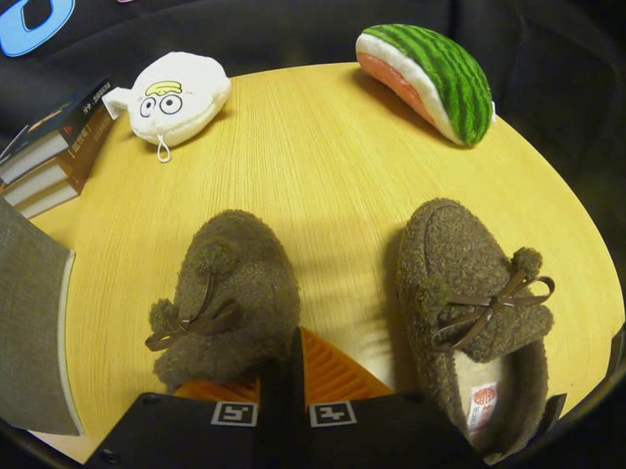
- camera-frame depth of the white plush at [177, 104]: 283 mm
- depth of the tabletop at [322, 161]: 304 mm
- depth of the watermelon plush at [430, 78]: 255 mm
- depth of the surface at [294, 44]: 540 mm
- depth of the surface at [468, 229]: 153 mm
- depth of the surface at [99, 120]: 328 mm
